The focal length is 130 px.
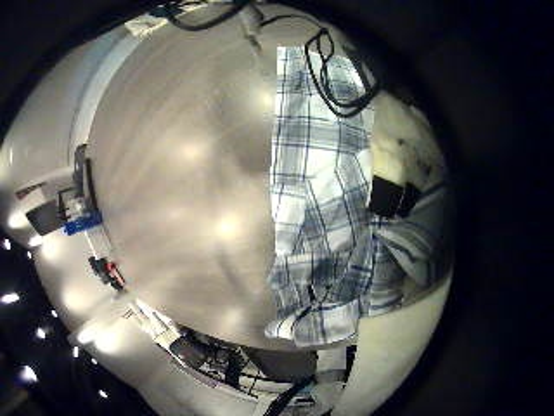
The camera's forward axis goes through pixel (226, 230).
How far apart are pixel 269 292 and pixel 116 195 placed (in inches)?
19.77

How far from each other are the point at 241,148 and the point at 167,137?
0.138 m

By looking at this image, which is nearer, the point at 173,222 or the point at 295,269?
the point at 295,269

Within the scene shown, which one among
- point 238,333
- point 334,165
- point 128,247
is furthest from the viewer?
point 128,247

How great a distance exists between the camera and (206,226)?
0.203m

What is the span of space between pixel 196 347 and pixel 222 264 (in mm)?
1461

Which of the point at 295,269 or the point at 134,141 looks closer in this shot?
the point at 295,269

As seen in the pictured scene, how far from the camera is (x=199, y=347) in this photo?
3.480 feet

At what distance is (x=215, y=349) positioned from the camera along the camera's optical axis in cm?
114.8

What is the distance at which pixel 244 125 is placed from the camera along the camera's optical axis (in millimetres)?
125

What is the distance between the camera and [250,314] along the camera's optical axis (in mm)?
237

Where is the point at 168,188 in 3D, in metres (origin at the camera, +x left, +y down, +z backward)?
(0.102, -0.076, -0.214)

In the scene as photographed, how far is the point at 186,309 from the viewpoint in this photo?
0.367 metres

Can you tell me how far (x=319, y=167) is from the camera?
106 millimetres

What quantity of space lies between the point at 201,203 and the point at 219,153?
77 mm

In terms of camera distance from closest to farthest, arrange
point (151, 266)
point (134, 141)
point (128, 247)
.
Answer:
point (134, 141) < point (151, 266) < point (128, 247)

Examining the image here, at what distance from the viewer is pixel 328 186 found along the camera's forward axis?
108 millimetres

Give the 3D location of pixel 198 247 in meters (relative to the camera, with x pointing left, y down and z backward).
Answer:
(0.050, 0.030, -0.230)

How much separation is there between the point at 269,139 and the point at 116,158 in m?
0.420

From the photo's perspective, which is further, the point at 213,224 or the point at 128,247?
the point at 128,247

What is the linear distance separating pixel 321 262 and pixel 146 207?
34.2cm

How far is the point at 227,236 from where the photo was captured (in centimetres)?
19.2

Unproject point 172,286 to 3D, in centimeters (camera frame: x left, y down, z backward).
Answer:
(15.8, 16.6, -34.7)
